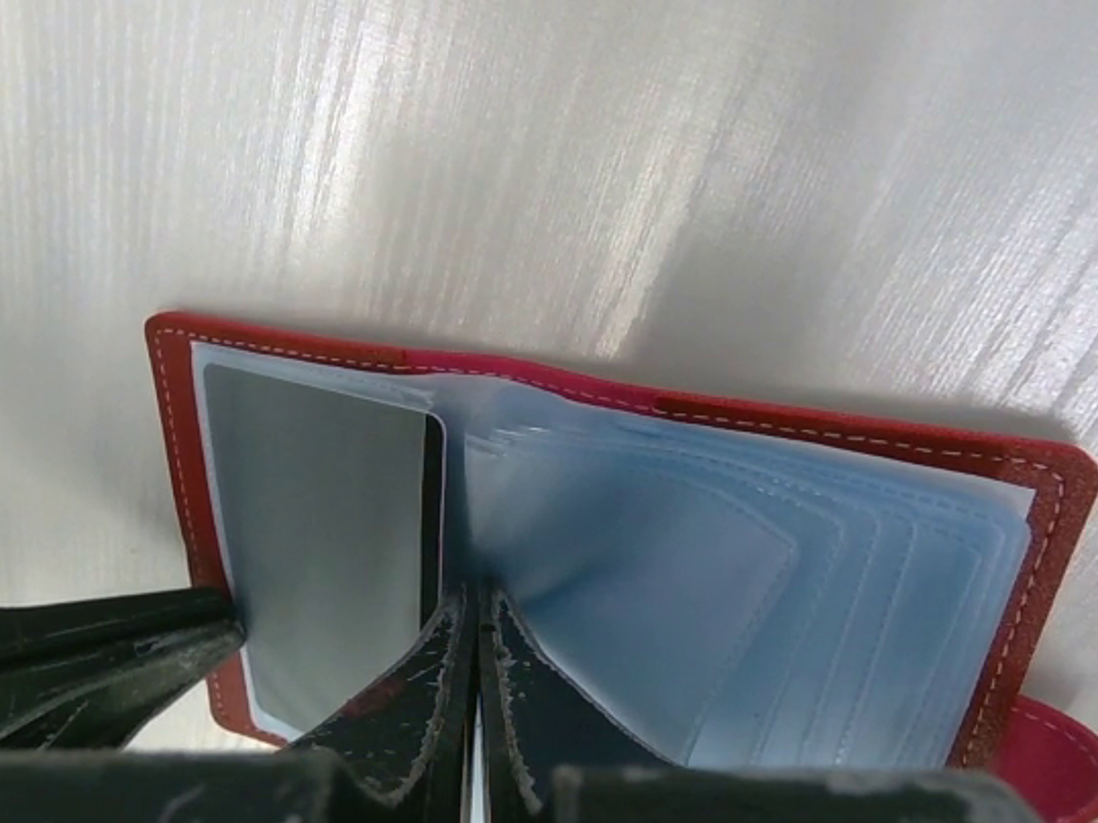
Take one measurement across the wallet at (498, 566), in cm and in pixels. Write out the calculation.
True span: about 15.9 cm
Edge pixels: (180, 519), (1034, 647)
Span in the image = sqrt((1034 - 180)^2 + (647 - 519)^2) = 864 px
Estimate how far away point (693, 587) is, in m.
0.130
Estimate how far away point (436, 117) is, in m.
0.122
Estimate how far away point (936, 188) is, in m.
0.102
